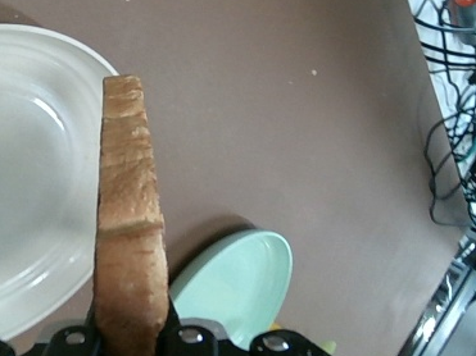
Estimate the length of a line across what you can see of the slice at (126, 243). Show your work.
Real size ≈ 1.6 cm
Edge pixels: (96, 243), (163, 243)
Size in pixels = 163 - 96 = 67 px
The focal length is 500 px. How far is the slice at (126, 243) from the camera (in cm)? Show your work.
Depth = focal length × real size / size in pixels = 500 × 1.6 / 67 = 11.9 cm
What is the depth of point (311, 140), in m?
0.52
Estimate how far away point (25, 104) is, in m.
0.27
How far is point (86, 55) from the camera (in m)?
0.28
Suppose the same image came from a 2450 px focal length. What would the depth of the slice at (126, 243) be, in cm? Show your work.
Depth = focal length × real size / size in pixels = 2450 × 1.6 / 67 = 58.5 cm
